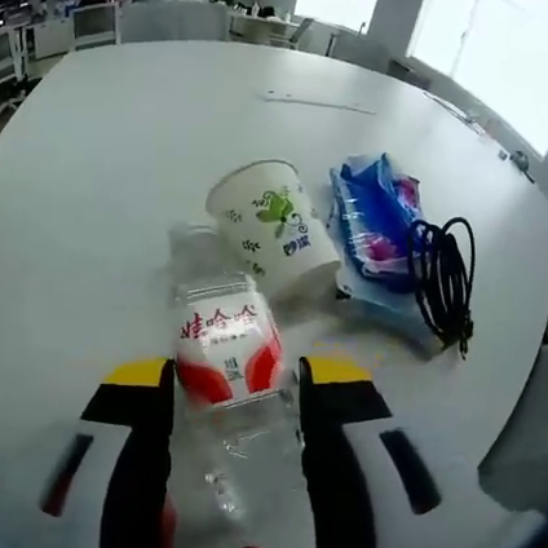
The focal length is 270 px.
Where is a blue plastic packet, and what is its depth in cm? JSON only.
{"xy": [375, 224], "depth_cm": 22.2}
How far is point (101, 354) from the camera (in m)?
0.144
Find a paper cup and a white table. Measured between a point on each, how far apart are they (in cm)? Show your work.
Paper cup: at (268, 228), depth ~ 16.0 cm
White table: at (74, 191), depth ~ 22.6 cm
Difference in the image plane ~ 18.0 cm
Depth difference = 22.6 - 16.0 = 6.6 cm
Straight-line distance = sqrt(difference in the image plane**2 + depth difference**2) = sqrt(18.0**2 + 6.6**2) = 19.2 cm
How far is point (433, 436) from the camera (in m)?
0.125
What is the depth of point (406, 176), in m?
0.276
